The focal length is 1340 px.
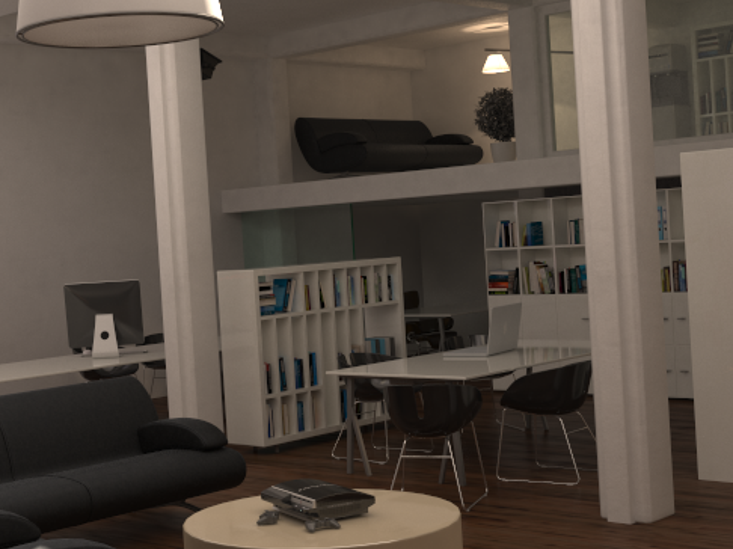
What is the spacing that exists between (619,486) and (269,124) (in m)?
12.0

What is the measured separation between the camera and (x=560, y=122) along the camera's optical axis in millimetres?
17686

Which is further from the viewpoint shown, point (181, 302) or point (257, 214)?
point (257, 214)

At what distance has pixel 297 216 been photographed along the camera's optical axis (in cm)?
1985

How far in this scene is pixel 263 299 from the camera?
44.7ft

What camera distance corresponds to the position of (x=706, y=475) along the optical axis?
1138cm

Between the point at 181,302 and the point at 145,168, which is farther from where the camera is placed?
the point at 145,168

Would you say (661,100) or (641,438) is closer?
(641,438)

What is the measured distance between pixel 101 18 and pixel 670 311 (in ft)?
31.9

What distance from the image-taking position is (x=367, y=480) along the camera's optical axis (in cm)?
1203

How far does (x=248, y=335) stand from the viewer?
1354 cm

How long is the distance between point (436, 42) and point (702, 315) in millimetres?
12424

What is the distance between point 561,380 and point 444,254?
12332 millimetres

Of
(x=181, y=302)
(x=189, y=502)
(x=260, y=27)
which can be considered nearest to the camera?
(x=189, y=502)

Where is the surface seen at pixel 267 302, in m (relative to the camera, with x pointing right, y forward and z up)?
(-1.02, 13.70, -0.29)

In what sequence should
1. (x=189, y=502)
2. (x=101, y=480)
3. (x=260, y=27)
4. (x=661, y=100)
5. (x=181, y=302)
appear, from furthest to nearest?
(x=260, y=27) → (x=661, y=100) → (x=181, y=302) → (x=189, y=502) → (x=101, y=480)

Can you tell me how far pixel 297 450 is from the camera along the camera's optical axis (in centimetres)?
1389

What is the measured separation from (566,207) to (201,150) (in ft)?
19.5

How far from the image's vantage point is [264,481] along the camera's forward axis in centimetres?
1217

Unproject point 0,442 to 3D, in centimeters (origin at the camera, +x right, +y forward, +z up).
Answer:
(-275, 986, -127)

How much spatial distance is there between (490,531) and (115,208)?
1032 cm

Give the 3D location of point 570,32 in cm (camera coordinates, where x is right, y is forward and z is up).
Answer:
(260, 1751, 311)

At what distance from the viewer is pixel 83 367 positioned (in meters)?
14.2
